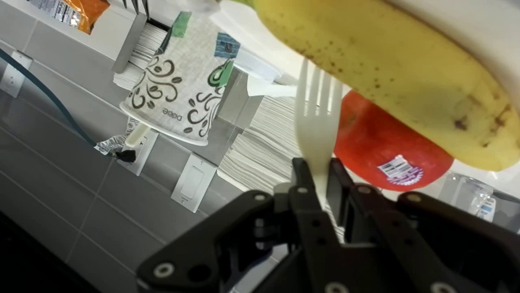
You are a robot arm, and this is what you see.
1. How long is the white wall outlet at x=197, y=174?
About 11.6 cm.
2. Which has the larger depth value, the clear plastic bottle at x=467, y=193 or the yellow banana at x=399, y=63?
The clear plastic bottle.
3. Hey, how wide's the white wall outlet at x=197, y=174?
About 7.1 cm.
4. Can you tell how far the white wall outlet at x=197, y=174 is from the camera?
About 66.2 cm.
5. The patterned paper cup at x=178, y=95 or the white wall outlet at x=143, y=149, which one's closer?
The patterned paper cup.
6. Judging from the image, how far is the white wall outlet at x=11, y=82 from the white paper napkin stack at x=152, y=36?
About 59.9 cm.
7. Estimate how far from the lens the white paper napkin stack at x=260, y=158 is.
About 50.3 cm.
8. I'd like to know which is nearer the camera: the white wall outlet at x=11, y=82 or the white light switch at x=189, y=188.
The white light switch.
